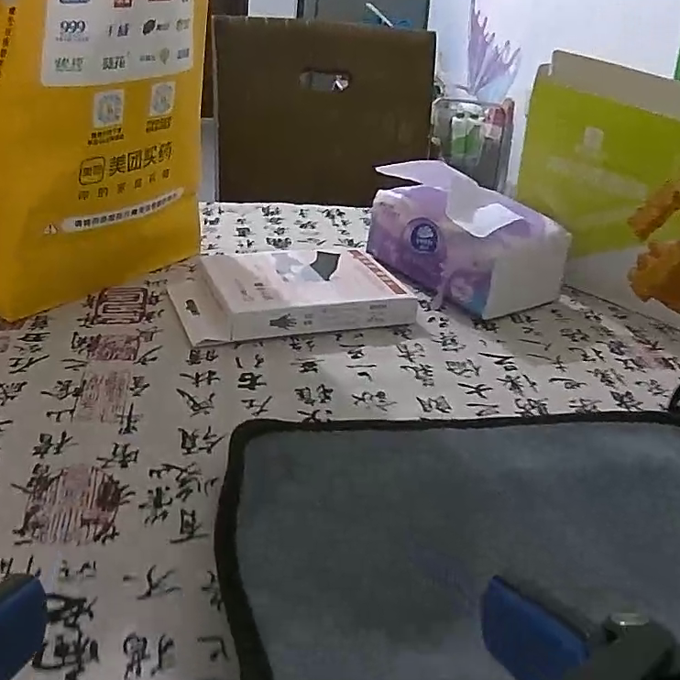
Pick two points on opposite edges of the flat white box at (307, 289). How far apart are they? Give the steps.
True span ≈ 15.6 cm
Edge pixels: (176, 309), (394, 276)
Span in the image = sqrt((394 - 176)^2 + (309 - 276)^2) = 220 px
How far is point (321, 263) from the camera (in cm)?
49.4
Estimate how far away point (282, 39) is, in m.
1.063
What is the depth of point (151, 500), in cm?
31.4
